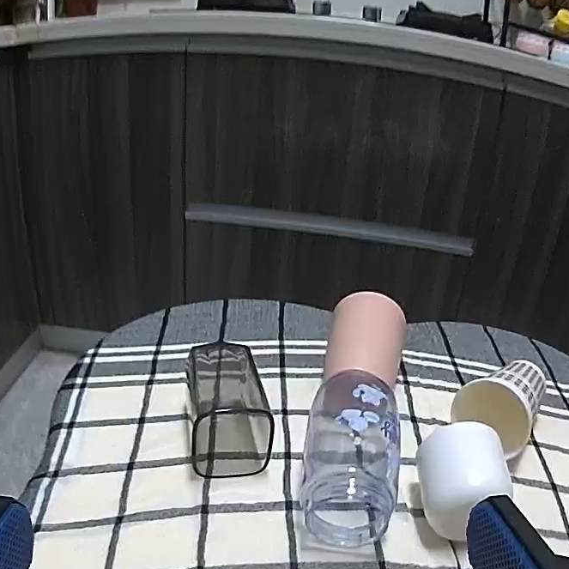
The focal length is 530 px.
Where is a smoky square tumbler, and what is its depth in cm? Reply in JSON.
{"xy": [227, 410], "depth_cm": 35.3}
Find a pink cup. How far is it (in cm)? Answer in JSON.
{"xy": [365, 331], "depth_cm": 44.9}
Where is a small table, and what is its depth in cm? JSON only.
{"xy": [142, 541], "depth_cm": 33.5}
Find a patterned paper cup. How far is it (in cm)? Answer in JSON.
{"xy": [499, 403], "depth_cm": 39.0}
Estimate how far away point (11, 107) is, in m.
0.943
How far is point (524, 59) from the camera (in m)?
0.736
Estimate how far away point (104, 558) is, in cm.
32.0
